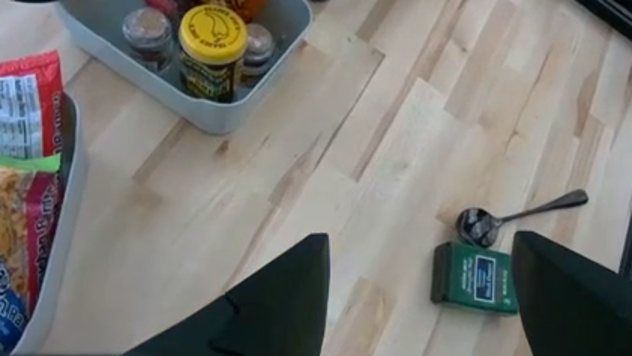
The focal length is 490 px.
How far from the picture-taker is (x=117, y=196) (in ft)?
1.44

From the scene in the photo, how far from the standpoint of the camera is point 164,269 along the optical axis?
42.6 cm

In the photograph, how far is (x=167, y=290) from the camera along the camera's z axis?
42.1 cm

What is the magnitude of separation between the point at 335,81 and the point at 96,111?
0.750ft

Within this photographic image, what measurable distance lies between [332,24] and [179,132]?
0.689 feet

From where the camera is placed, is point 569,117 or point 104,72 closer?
point 104,72

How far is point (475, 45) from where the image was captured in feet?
1.92

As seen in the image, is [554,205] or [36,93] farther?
[554,205]

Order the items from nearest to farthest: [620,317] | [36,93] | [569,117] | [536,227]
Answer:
1. [620,317]
2. [36,93]
3. [536,227]
4. [569,117]

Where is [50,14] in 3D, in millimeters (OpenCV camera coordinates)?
(-242, -151, 477)

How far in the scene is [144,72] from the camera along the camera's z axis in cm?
42.6

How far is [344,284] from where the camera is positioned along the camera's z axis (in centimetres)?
45.4

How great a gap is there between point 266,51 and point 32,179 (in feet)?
0.69

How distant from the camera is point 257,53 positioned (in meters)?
0.44

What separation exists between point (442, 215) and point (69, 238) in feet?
1.11

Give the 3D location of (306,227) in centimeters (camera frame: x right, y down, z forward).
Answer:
(-0.7, 4.6, 46.4)

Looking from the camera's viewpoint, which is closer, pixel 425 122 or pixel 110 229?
pixel 110 229

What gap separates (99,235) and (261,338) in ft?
1.30

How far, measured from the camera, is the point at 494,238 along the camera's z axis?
493mm

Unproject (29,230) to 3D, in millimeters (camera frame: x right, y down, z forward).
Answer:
(-189, 35, 351)

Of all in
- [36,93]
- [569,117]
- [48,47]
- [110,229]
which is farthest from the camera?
[569,117]

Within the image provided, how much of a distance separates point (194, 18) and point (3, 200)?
0.18 metres

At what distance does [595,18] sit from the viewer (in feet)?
2.16
